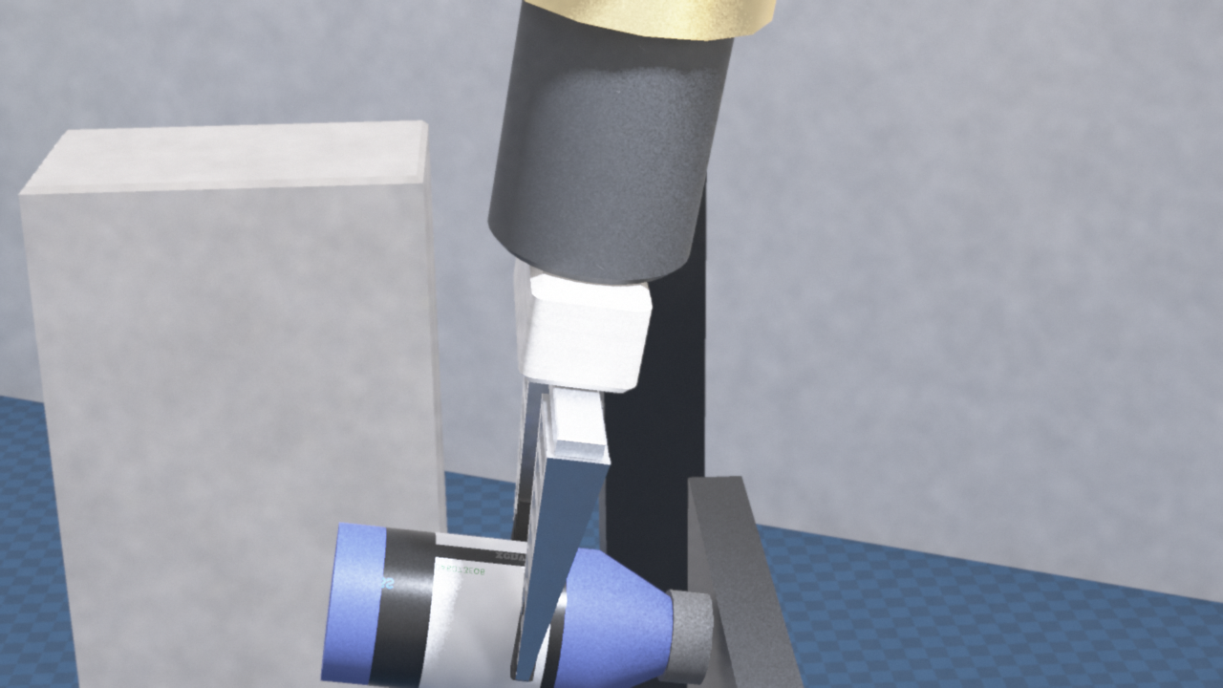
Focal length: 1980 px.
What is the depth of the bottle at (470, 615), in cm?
63.9
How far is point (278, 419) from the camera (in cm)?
128.3
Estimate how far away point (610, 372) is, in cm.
56.7
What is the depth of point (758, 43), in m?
2.51
